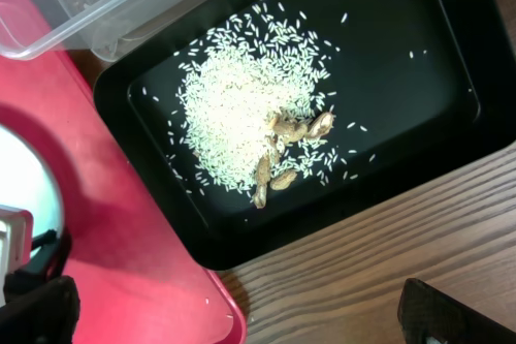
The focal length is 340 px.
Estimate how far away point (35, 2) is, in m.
0.229
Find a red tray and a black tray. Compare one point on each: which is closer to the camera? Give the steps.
Red tray: pixel (160, 311), depth: about 35.6 cm
Black tray: pixel (440, 103), depth: about 26.1 cm
Depths: 26.1 < 35.6
Closer to the camera: black tray
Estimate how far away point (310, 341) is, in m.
0.345
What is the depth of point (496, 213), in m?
0.283
